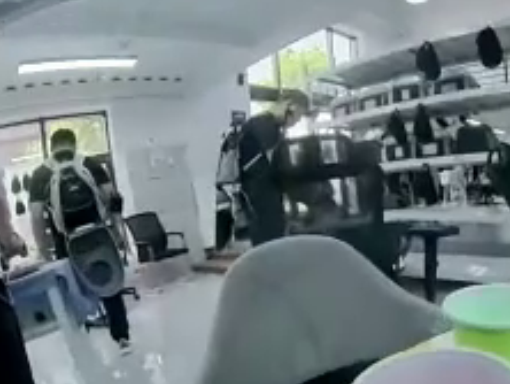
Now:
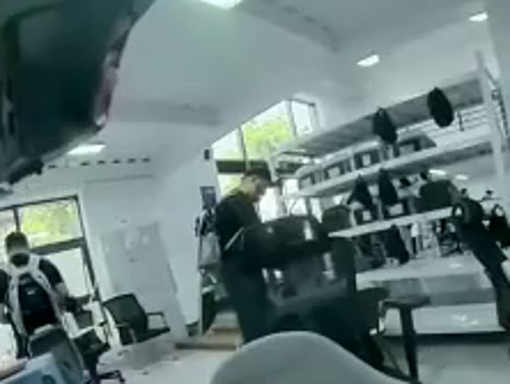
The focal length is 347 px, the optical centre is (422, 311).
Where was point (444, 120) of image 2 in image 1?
[491, 62]
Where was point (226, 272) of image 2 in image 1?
[247, 187]
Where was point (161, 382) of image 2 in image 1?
[174, 302]
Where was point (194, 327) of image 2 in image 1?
[211, 251]
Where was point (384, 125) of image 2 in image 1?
[428, 60]
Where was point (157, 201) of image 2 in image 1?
[186, 122]
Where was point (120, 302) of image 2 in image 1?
[141, 219]
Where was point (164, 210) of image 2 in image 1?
[192, 131]
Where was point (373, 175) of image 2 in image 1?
[410, 111]
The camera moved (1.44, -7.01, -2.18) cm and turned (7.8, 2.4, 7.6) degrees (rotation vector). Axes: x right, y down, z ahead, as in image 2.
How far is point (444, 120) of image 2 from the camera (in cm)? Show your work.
Match in image 1: (491, 62)
Lens distortion: too large to triangulate
Estimated depth ≈ 208.6 cm
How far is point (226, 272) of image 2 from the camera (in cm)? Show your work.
Match in image 1: (247, 187)
Lens distortion: too large to triangulate
Estimated depth ≈ 122.6 cm
